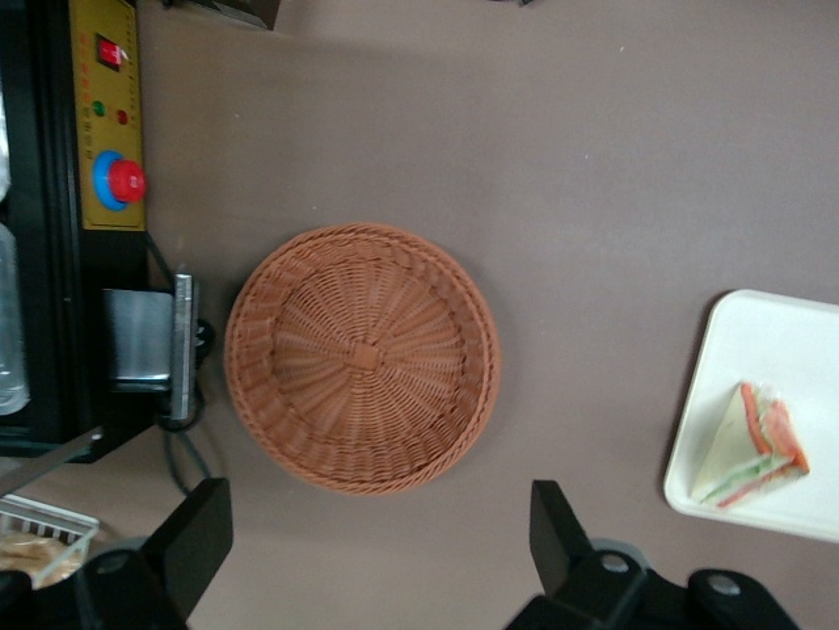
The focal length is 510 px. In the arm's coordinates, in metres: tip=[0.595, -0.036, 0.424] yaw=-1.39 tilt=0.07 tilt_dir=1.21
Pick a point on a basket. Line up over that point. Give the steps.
Basket: pixel (362, 355)
Spot straight below the gripper: (432, 321)
Gap right in the image ≈ -0.079 m
Gap up in the image ≈ -0.037 m
Image right, in the arm's axes = (cos(yaw), sin(yaw)) = (cos(-1.39), sin(-1.39)) = (0.180, -0.984)
Image up, in the arm's axes = (-sin(yaw), cos(yaw)) = (0.984, 0.180)
Move = gap right * image right + gap up * image up = -0.079 * (0.180, -0.984) + (-0.037) * (0.984, 0.180) = (-0.051, 0.071) m
Target = tip + move = (0.595, -0.036) + (-0.051, 0.071) = (0.544, 0.035) m
Distance to move = sqrt((-0.051)^2 + 0.071^2) = 0.087 m
Lined up before moving (within 0.02 m)? 0.087 >= 0.02, so no
